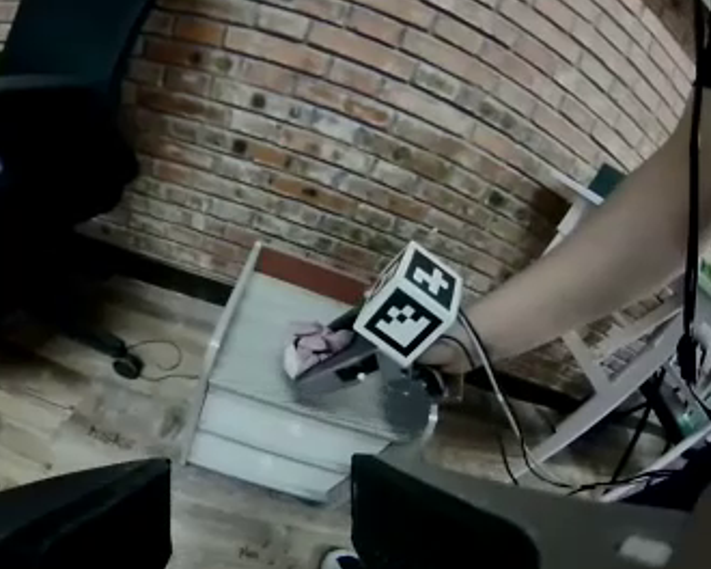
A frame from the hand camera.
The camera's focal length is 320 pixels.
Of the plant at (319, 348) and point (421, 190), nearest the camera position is the plant at (319, 348).
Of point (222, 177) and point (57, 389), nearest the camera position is point (57, 389).
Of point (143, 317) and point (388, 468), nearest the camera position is point (388, 468).
